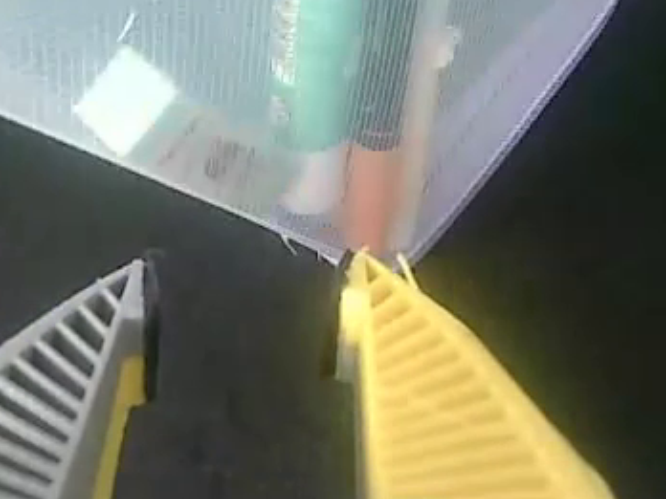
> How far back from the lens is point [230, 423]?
Its depth is about 289 millimetres.
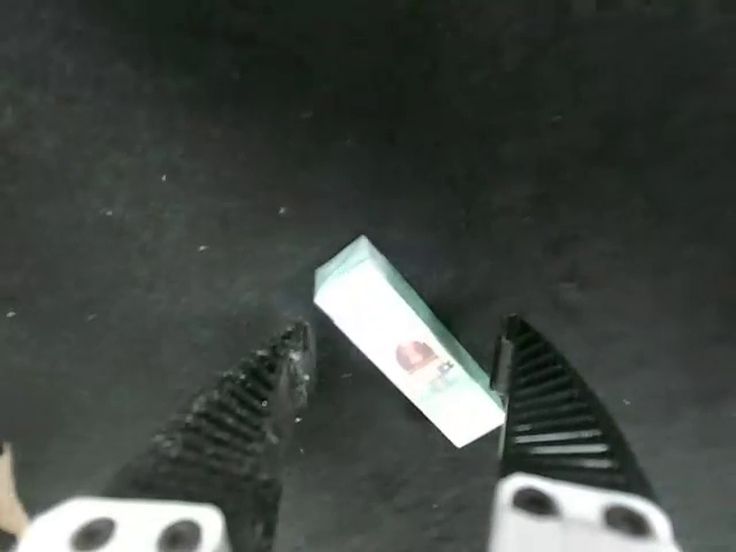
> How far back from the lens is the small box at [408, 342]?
Its depth is about 131 millimetres.
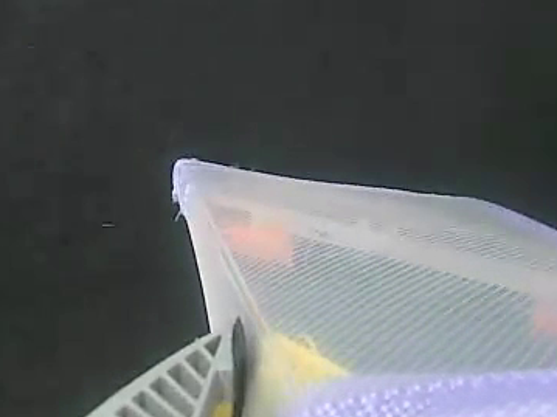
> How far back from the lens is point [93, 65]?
Its depth is about 296 millimetres.
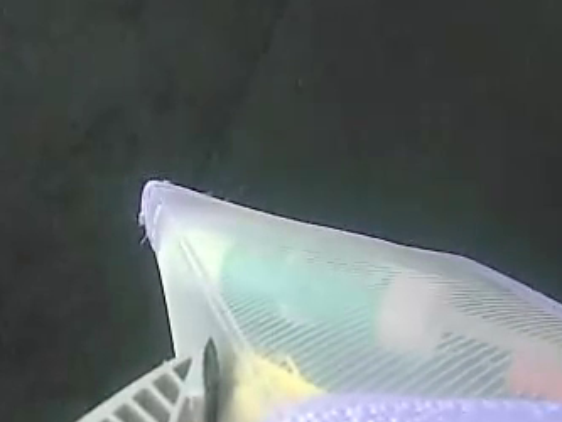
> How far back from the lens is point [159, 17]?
Its depth is about 312 millimetres.
